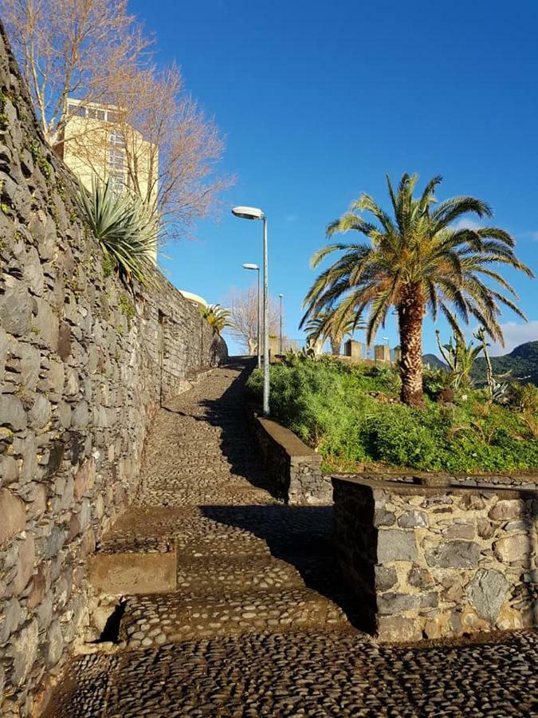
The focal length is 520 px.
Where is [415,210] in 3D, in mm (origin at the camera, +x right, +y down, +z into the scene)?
(3647, -3697, 12812)

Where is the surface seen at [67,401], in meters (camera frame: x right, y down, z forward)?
(-1.52, 0.32, 3.88)

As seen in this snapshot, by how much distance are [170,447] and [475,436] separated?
20.9ft

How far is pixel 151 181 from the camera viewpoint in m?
17.0

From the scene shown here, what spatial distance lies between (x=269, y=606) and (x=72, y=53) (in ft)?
42.7

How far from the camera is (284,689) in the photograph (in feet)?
10.1

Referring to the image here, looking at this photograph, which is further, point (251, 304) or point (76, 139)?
point (251, 304)

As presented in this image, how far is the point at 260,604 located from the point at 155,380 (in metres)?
8.42

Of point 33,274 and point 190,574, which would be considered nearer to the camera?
point 33,274

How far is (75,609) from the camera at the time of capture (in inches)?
146

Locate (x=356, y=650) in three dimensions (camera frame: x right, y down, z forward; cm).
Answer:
(61, 201, 356)

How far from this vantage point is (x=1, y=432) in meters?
2.63

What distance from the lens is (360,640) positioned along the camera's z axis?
370 cm

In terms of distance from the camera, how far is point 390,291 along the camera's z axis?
12.7m

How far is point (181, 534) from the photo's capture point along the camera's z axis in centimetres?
553

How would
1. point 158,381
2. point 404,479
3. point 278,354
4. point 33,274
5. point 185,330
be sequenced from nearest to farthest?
point 33,274 → point 404,479 → point 158,381 → point 185,330 → point 278,354

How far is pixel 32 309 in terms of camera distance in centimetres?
308

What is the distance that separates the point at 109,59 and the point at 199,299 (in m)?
18.8

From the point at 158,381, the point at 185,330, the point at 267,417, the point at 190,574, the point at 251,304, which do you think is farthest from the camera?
the point at 251,304

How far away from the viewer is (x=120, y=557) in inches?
165

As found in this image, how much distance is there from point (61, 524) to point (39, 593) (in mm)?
570

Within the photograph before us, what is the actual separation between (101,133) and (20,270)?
14.1 meters

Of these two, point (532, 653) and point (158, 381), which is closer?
point (532, 653)
